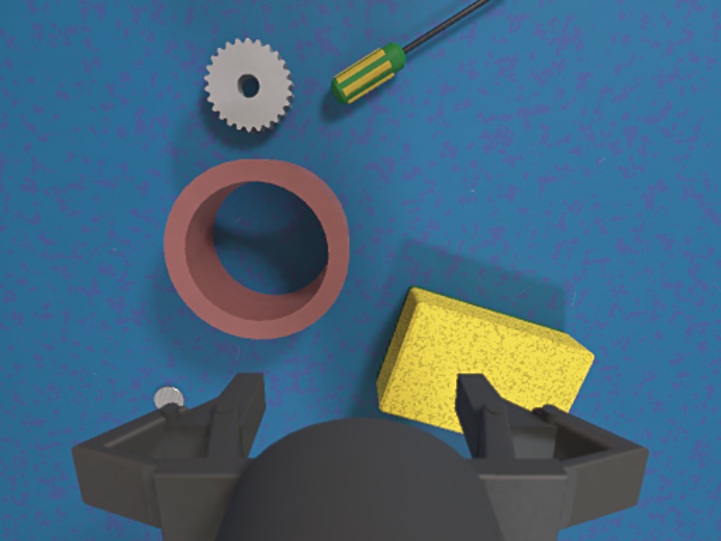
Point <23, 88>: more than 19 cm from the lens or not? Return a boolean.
True
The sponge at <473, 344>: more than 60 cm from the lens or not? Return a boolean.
False
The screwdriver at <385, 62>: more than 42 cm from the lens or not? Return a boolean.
False
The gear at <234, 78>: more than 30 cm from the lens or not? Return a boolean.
False
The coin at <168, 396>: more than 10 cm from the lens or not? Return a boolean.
True
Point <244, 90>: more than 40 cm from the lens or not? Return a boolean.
False
